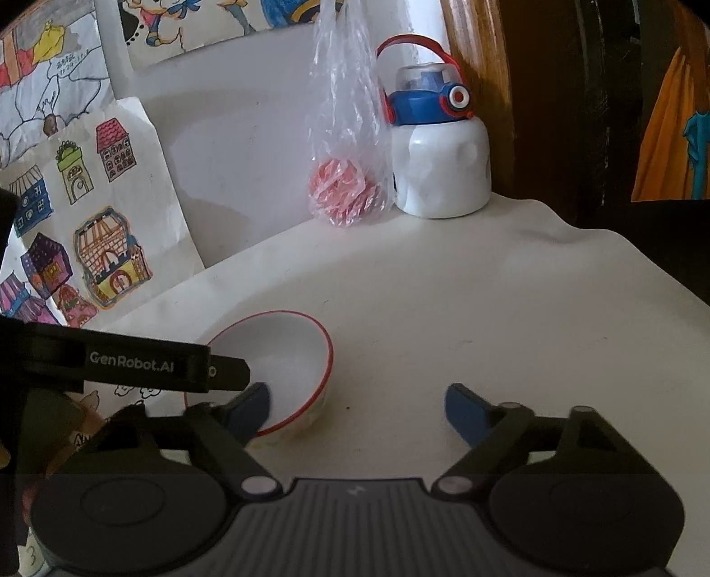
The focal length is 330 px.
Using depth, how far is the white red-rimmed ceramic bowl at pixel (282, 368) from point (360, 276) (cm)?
I get 12.6 cm.
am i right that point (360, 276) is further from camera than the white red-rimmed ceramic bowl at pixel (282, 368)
yes
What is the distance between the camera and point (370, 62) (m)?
It's 0.248 m away.
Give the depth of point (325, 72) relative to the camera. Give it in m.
Its depth is about 0.256 m.
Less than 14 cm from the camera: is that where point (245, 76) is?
no
